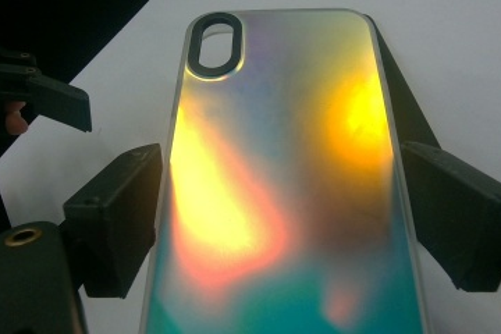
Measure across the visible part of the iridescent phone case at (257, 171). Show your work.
Physical span ≈ 6.4 cm
Edge pixels: (169, 171), (401, 171)
Span in the image = 401 - 169 = 232 px
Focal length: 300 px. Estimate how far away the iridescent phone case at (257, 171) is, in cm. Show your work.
Depth = focal length × physical span / span in the image = 300 × 6.4 / 232 = 8.3 cm
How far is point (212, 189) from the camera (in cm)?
8.2
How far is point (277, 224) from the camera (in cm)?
7.7
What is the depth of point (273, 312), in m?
0.072
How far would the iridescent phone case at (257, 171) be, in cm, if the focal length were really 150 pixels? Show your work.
Depth = focal length × physical span / span in the image = 150 × 6.4 / 232 = 4.1 cm
